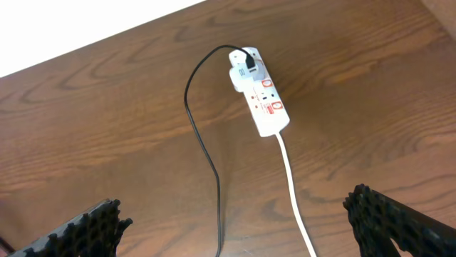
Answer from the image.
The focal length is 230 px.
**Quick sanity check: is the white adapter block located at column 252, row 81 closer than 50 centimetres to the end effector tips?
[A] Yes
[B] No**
[A]

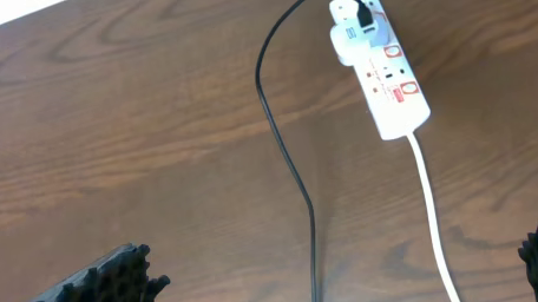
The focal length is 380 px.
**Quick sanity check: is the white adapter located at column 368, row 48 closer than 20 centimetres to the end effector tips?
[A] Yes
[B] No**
[B]

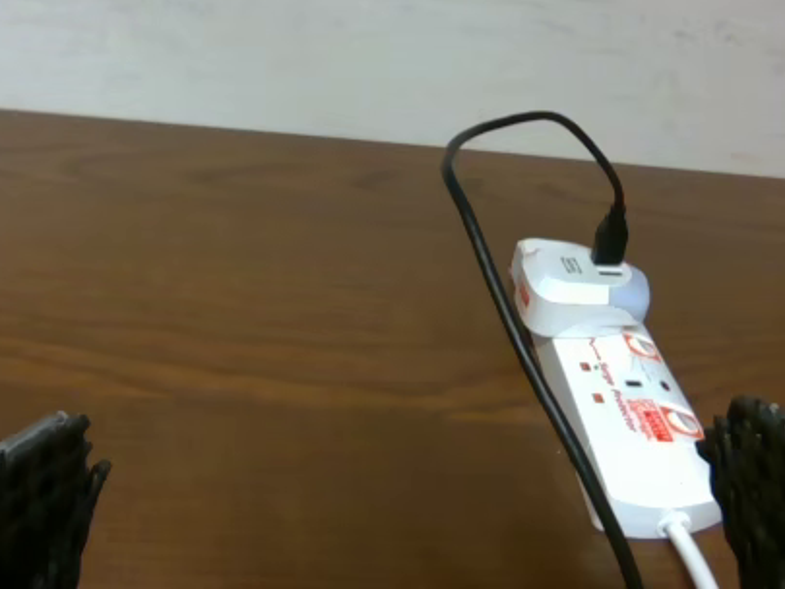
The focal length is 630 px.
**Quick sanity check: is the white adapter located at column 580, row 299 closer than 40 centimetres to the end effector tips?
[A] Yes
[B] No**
[A]

